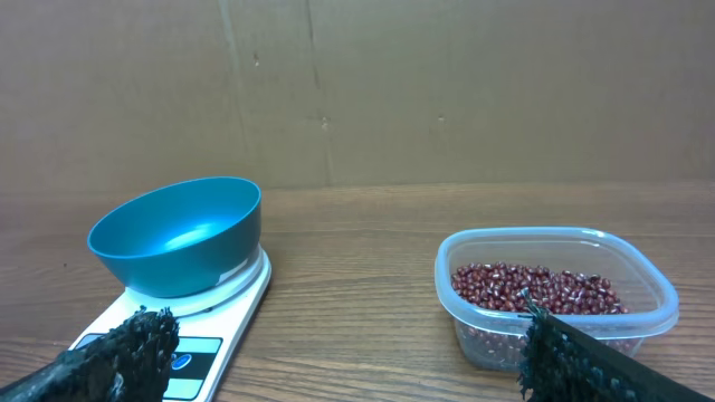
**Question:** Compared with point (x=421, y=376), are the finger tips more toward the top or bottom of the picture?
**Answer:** The finger tips are nearer the top of the picture than point (x=421, y=376).

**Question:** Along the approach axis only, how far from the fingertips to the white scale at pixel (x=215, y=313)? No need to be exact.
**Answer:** 0.19 m.

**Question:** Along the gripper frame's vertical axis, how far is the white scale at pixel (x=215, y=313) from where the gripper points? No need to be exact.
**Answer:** Move 0.17 m down.

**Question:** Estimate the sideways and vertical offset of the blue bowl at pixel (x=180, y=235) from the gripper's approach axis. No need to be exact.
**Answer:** You'd move 0.21 m left and 0.15 m down.

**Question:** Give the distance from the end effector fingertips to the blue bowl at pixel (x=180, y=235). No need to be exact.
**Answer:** Close to 0.40 m.

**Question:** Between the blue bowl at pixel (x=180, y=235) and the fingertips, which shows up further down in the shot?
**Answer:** In the shot, the fingertips appear further down.

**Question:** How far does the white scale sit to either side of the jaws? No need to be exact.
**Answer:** Probably 0.13 m left.

